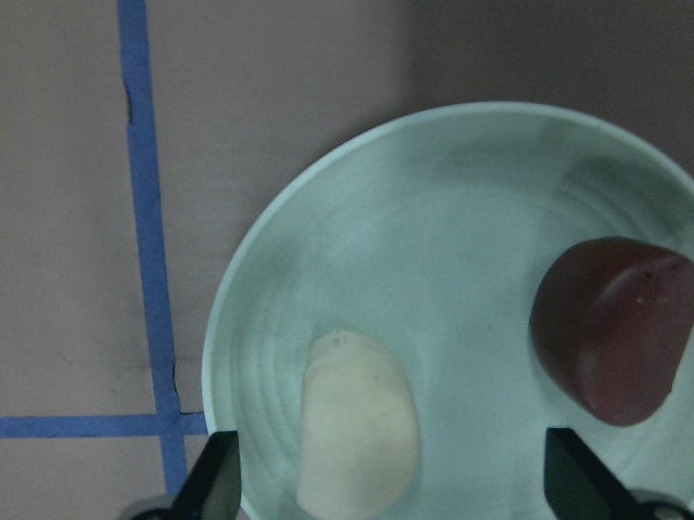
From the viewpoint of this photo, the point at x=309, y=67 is 17.8 centimetres away.
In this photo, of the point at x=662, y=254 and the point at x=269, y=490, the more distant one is the point at x=269, y=490.
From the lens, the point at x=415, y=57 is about 17.8 centimetres away.
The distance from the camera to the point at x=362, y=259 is 19.1 centimetres.
